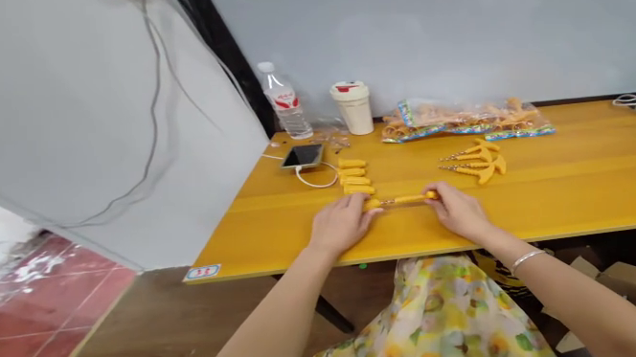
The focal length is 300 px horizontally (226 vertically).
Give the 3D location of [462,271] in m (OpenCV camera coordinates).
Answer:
(0.240, 0.215, 0.469)

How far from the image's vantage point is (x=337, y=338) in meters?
1.038

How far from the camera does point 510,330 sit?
0.377m

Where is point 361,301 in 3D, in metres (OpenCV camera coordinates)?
(0.148, 0.634, 1.152)

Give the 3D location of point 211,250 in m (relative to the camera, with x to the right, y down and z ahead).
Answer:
(-0.164, 0.159, 0.578)

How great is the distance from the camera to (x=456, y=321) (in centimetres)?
38.2

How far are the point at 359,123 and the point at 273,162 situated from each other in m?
0.233

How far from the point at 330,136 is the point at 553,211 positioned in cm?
57.8

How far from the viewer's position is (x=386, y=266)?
1.172 m

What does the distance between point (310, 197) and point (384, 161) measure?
18.5 centimetres

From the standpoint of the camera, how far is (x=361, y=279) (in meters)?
1.207

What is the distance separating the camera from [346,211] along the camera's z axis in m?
0.459

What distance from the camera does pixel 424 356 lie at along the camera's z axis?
351mm

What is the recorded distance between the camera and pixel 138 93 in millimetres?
897

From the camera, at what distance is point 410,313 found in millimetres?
441

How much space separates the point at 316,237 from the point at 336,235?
0.111 feet

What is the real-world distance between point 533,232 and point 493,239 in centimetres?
13.0

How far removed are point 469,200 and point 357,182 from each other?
0.244 m
